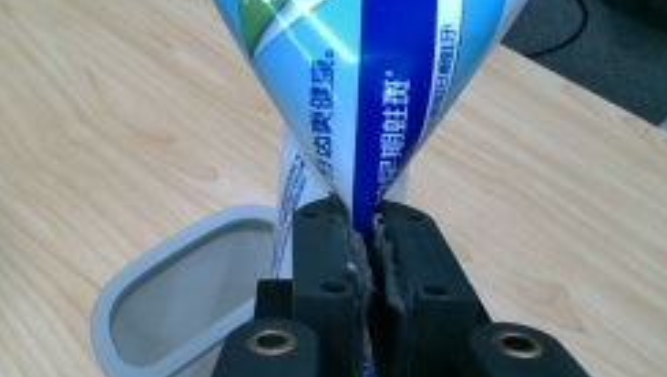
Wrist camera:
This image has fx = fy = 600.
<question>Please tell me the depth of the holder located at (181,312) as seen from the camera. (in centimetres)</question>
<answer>20 centimetres</answer>
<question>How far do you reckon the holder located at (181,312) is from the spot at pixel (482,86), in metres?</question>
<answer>0.29 metres</answer>
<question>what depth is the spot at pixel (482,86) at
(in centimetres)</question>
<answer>42 centimetres</answer>
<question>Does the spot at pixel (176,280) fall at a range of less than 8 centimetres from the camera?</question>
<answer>no</answer>
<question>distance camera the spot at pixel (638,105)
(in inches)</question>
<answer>54 inches</answer>
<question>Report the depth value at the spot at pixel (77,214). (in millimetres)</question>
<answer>330 millimetres</answer>
